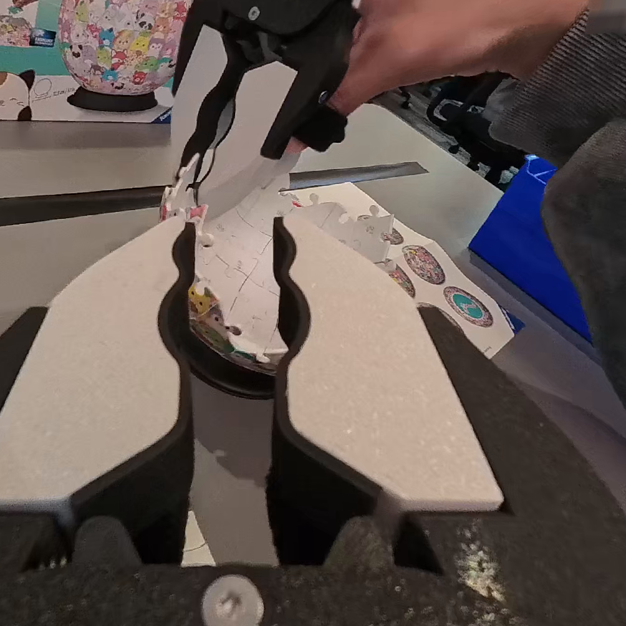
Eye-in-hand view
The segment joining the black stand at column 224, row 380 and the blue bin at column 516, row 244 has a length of 36 cm.
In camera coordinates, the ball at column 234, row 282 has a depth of 26 cm.
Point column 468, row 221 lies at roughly 59 cm from the camera.
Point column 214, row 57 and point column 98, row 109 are 18 cm apart.
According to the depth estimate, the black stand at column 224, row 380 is 25 cm from the camera.
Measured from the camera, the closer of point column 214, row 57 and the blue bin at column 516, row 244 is point column 214, row 57.
